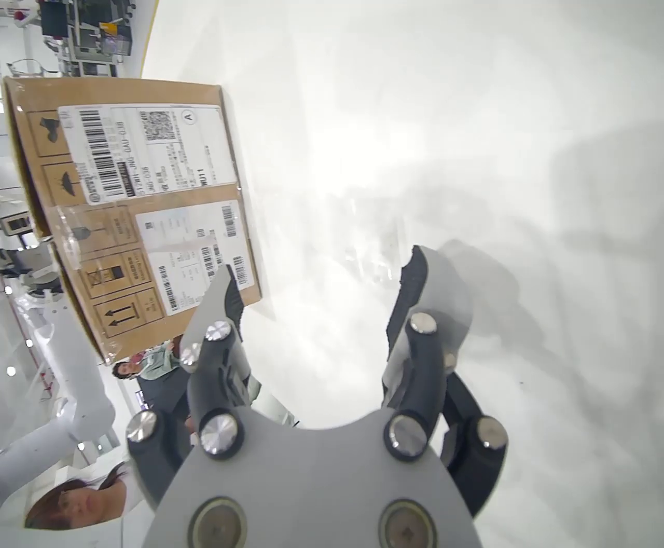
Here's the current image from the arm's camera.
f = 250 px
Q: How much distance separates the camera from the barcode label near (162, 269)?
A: ~230 mm
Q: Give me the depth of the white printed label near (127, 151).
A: ~198 mm
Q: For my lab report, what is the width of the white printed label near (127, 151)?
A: ~74 mm
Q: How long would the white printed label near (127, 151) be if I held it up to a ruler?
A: ~125 mm
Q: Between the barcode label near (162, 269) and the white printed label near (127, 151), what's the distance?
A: ~104 mm
